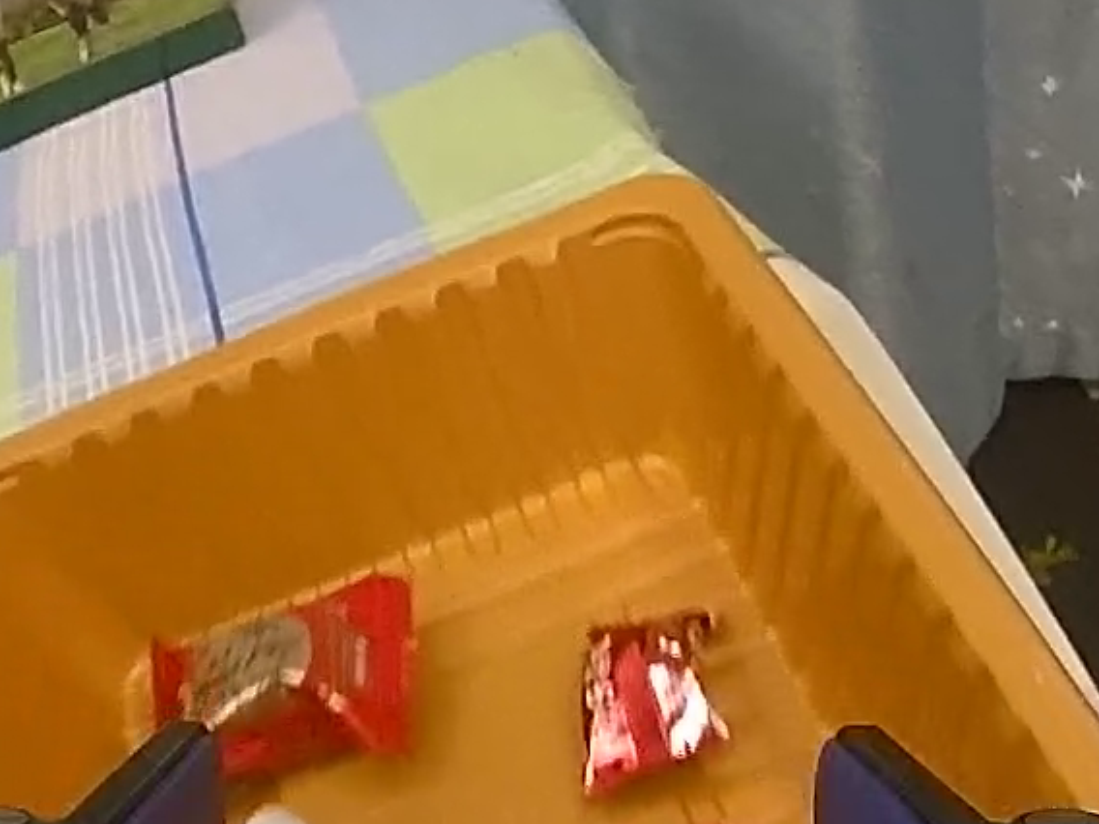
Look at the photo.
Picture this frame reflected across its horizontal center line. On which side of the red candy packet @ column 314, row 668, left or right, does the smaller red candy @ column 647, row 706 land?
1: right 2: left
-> 1
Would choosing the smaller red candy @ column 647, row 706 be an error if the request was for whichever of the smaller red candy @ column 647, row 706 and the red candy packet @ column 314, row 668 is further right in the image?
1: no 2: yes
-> 1
